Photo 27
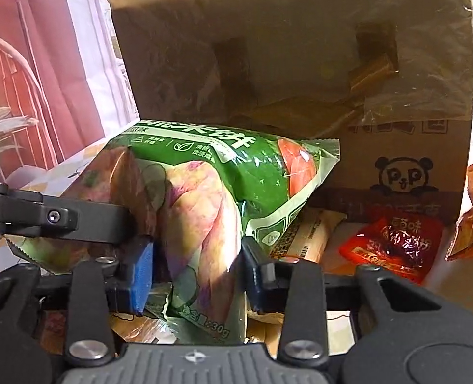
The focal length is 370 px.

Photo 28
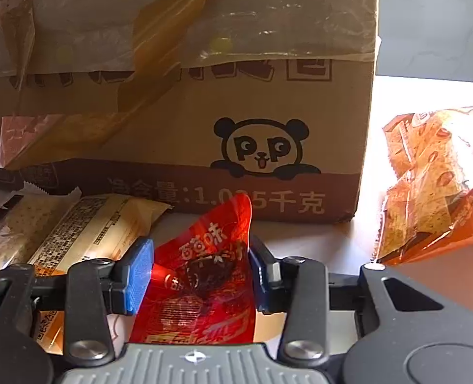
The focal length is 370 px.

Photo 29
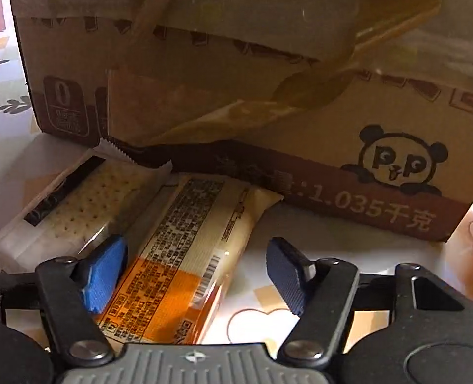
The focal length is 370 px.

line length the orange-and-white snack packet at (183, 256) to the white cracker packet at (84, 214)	6.0 centimetres.
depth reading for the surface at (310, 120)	16.9 centimetres.
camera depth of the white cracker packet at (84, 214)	17.0 centimetres.
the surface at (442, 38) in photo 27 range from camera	20.0 centimetres.
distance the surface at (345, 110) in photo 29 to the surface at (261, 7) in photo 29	6.0 centimetres.
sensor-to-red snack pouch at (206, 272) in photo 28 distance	13.0 centimetres.
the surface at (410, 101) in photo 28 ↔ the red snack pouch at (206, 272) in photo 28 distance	30.5 centimetres.
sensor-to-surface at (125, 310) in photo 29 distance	12.7 centimetres.
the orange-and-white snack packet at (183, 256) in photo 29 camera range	14.6 centimetres.
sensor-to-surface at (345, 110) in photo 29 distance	16.0 centimetres.
